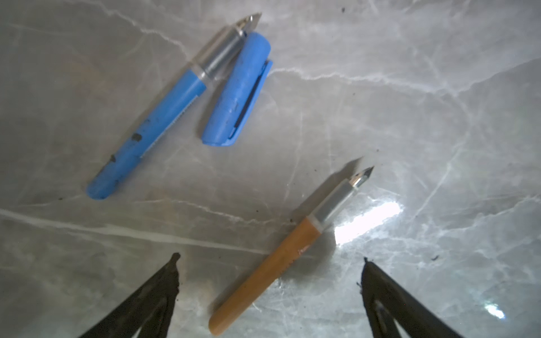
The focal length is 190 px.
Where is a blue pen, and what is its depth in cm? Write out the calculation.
Location: (224, 47)
Endpoints: (90, 197), (252, 14)
Size in the image = √((252 − 90)² + (197 − 14)²) = 244 px
Actual size ≈ 12.4 cm
Depth = focal length × actual size ÷ size in the image = 190 × 12.4 ÷ 244 = 9.7 cm
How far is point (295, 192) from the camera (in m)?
0.11
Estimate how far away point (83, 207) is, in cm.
10.5
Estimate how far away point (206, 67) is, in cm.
9.7
